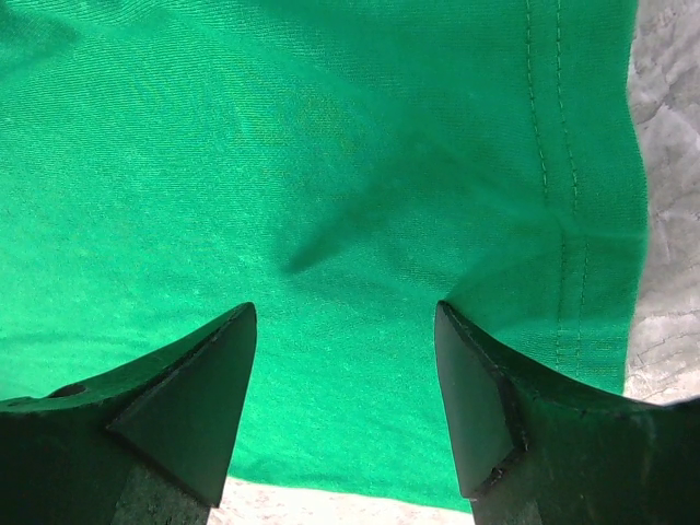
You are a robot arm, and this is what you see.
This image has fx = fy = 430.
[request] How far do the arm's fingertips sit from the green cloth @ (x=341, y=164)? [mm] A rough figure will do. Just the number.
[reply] 52
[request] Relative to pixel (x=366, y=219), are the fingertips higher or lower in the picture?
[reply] lower
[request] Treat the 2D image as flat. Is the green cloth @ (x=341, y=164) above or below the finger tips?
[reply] above
